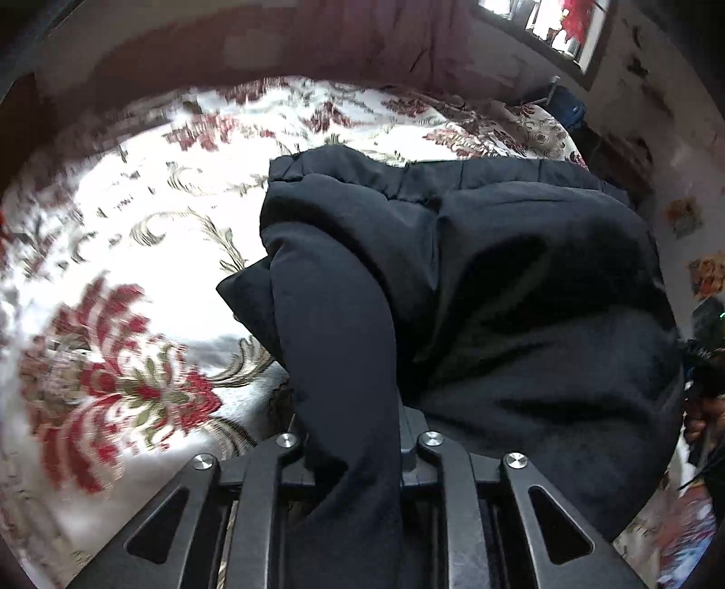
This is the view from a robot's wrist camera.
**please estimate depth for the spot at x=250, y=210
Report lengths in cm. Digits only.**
26.4

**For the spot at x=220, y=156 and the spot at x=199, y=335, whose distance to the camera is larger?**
spot at x=220, y=156

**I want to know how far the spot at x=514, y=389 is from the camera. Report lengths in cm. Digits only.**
12.0

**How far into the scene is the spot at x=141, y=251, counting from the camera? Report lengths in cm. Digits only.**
17.7

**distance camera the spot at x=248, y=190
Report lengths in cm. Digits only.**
27.7

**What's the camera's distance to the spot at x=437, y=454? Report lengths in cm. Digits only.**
7.1

